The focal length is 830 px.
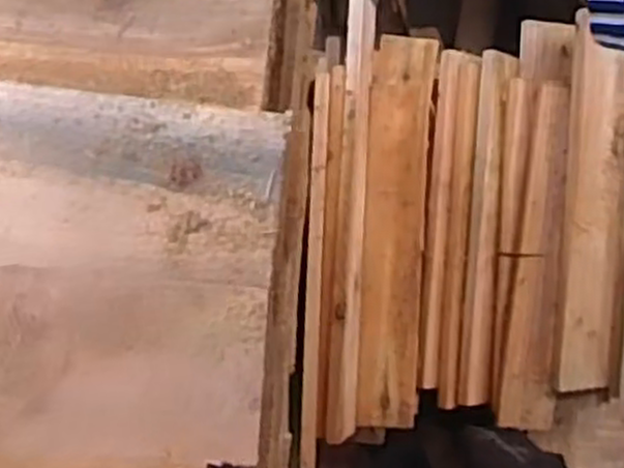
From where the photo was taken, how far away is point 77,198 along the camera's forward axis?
0.373 m

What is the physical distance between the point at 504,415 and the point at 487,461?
25.7cm

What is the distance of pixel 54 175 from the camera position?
37.3 cm

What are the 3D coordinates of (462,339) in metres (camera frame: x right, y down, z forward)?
(0.217, 0.152, 1.183)

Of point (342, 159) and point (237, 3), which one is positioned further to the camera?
point (342, 159)

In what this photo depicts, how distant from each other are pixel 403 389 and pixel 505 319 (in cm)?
18.1

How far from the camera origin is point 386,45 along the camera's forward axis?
1.170m

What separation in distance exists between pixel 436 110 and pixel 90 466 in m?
0.881

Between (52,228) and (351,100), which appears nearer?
(52,228)

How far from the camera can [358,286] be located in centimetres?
115.2

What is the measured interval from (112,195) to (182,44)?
0.243 ft

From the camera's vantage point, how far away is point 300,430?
108.6 centimetres

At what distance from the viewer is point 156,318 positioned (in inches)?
14.82

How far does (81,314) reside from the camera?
0.376 m

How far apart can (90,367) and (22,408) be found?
3.6 centimetres

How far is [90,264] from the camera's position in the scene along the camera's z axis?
374 millimetres

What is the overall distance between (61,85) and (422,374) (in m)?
0.900

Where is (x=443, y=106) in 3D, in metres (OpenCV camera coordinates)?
(0.187, -0.182, 1.166)

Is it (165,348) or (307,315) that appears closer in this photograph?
(165,348)

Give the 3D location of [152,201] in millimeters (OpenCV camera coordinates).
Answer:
(-71, -15, 373)

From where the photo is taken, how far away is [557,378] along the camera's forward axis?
1166 millimetres
